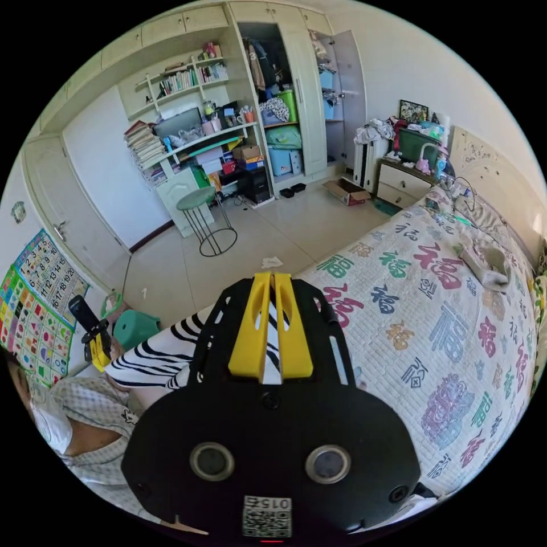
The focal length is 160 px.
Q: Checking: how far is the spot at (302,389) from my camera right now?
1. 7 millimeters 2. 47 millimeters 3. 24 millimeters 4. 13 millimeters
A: 2
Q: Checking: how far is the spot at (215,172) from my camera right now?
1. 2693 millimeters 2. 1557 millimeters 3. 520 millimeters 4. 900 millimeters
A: 2
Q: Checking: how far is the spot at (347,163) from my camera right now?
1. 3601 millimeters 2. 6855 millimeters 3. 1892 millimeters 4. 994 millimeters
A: 3
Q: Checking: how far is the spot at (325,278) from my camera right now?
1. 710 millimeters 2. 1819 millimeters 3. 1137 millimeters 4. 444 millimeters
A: 4
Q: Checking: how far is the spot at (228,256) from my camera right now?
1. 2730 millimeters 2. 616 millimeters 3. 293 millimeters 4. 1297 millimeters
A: 4
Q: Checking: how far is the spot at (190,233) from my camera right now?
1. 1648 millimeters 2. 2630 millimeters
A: 1
